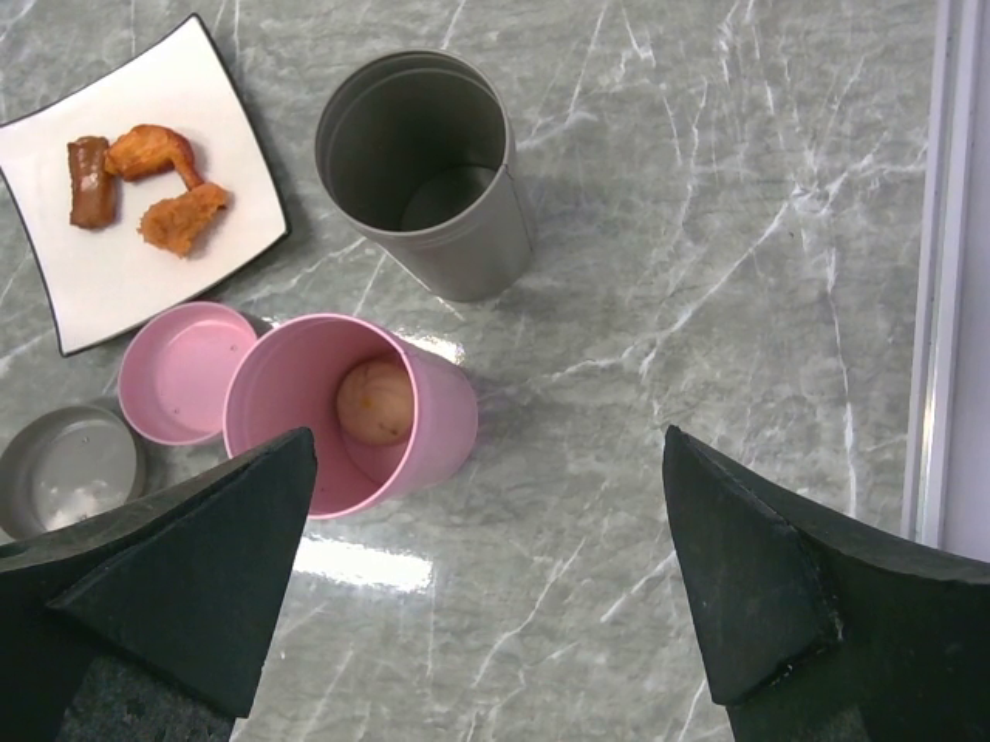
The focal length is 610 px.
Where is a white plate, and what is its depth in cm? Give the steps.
Location: (109, 282)
Edges: (30, 238), (251, 127)
Span in the image = sqrt((251 - 30)**2 + (238 - 127)**2) = 247 px
Physical span ~ 21.0 cm
Depth = focal length * physical span / span in the image = 610 * 21.0 / 247 = 51.9 cm
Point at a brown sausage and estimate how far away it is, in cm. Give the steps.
Location: (95, 194)
Edges: (91, 136), (93, 227)
Span in the image = sqrt((93 - 91)**2 + (227 - 136)**2) = 91 px
Physical span ~ 7.4 cm
Depth = focal length * physical span / span in the image = 610 * 7.4 / 91 = 49.6 cm
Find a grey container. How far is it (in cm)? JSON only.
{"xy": [413, 135], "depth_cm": 39.4}
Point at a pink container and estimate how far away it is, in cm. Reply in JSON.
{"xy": [283, 387], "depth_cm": 36.0}
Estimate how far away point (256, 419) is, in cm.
33.7
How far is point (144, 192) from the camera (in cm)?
49.9
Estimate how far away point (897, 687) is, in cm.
6.1
